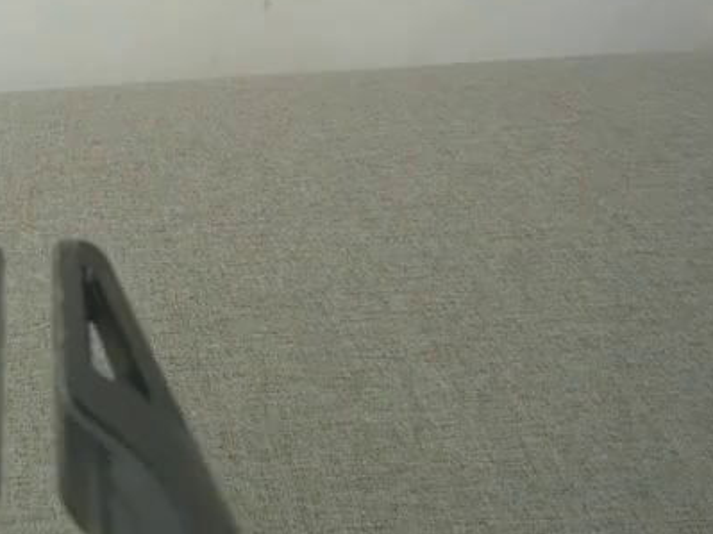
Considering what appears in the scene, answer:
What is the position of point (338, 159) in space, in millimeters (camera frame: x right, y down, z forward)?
(-8, -48, 411)

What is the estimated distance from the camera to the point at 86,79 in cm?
59.9

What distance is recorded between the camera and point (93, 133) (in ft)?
1.336

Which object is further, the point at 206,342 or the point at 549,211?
the point at 549,211

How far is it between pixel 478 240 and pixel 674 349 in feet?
0.240

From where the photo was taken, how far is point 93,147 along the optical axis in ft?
1.295

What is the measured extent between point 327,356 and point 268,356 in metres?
0.019

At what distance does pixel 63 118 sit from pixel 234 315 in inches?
6.59

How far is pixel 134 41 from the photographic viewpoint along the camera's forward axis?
0.594 metres

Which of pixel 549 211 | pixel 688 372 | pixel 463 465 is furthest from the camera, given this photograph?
pixel 549 211

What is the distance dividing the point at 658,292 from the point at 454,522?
5.33 inches

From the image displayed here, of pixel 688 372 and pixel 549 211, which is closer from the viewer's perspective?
pixel 688 372

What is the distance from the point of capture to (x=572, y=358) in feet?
1.082

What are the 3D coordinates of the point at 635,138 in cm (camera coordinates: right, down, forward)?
(12.4, -6.2, 46.3)

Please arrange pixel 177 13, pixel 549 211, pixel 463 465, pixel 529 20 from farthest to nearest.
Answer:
pixel 529 20 > pixel 177 13 > pixel 549 211 > pixel 463 465

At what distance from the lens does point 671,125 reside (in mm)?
478

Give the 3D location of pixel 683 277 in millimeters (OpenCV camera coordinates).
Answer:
(113, 2, 375)

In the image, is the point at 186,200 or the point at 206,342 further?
the point at 186,200

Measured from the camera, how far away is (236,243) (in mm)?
347

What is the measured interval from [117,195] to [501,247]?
15.1 cm

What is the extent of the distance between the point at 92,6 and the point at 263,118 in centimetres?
20.7

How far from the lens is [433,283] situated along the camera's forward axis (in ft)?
1.142

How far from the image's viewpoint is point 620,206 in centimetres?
40.8
